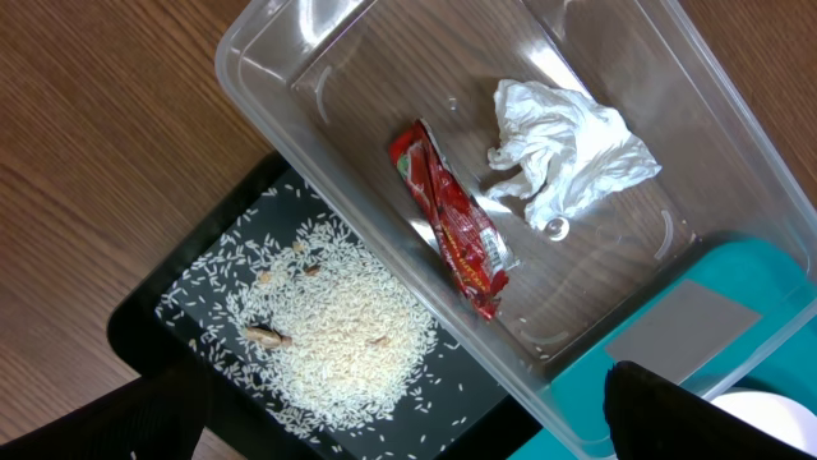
(1) Which is closer to the camera if you compare the white tissue and the crinkled red snack wrapper?
Solution: Of the white tissue and the crinkled red snack wrapper, the one in front from the camera's view is the white tissue.
(2) Please estimate how far the black tray at pixel (148,339) lies from the crinkled red snack wrapper at pixel (475,253).
Solution: The crinkled red snack wrapper at pixel (475,253) lies at a distance from the black tray at pixel (148,339) of about 242mm.
(3) Quick question, how long is the crinkled red snack wrapper?
Solution: At its longest, the crinkled red snack wrapper measures roughly 132mm.
